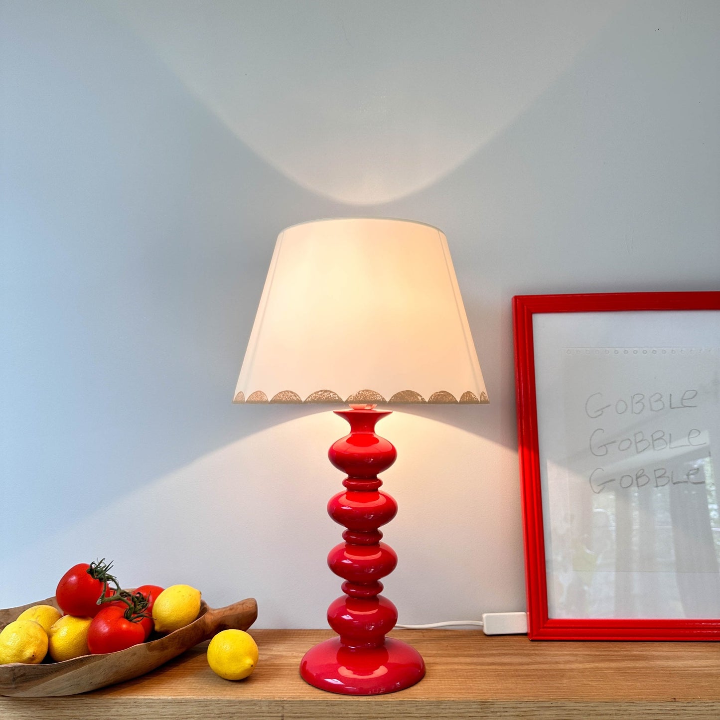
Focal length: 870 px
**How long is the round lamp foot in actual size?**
146mm

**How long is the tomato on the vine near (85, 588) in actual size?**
80mm

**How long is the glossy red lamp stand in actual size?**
345mm

